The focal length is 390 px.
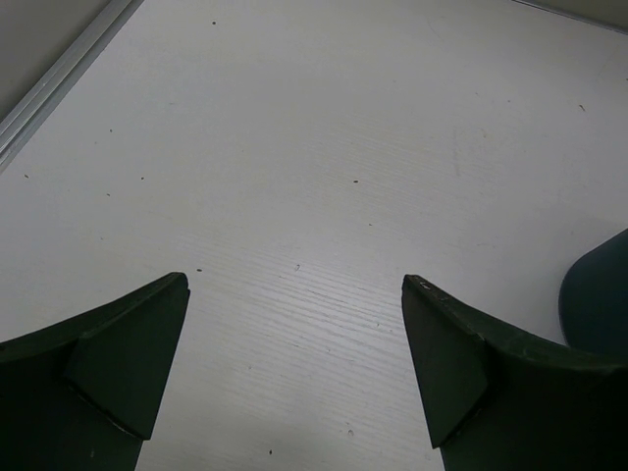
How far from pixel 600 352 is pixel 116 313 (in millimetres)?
323

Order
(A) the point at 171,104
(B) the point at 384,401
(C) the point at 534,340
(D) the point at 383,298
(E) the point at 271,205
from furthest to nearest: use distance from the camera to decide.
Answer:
1. (A) the point at 171,104
2. (E) the point at 271,205
3. (D) the point at 383,298
4. (B) the point at 384,401
5. (C) the point at 534,340

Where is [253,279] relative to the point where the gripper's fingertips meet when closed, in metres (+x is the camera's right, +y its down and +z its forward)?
(-0.035, 0.014, 0.148)

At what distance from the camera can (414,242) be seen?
32.8 centimetres

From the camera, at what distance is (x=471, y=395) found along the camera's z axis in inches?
3.38

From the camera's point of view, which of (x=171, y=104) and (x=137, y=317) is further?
(x=171, y=104)

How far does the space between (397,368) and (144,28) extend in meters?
0.417

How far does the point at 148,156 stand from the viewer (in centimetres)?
33.6

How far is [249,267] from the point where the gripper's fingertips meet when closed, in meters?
0.157

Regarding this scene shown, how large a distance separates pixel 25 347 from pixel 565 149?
0.473 m

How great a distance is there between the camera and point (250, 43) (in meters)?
0.413

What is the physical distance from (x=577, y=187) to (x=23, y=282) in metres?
0.491

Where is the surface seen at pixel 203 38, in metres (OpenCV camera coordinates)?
(-0.110, -0.215, 0.409)

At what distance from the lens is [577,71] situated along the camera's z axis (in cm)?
45.7

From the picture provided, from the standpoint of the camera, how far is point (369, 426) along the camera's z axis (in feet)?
0.857

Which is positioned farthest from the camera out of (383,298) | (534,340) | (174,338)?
(383,298)

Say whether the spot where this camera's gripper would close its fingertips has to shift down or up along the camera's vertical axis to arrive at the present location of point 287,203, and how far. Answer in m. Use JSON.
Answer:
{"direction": "up", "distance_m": 0.047}

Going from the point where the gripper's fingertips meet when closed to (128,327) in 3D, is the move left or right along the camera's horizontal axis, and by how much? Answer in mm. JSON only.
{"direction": "left", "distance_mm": 42}

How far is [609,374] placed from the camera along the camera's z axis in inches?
1.83

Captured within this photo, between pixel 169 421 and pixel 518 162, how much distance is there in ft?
1.256

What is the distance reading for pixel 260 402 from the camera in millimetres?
260

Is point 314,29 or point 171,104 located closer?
point 171,104

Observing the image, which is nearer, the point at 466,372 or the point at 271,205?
the point at 466,372

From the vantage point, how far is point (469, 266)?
324mm

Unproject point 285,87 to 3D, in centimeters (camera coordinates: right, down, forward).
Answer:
(-2.2, -15.4, 39.0)

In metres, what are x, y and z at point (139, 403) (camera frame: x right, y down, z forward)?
(-0.048, 0.047, 0.109)

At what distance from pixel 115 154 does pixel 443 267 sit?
297 millimetres
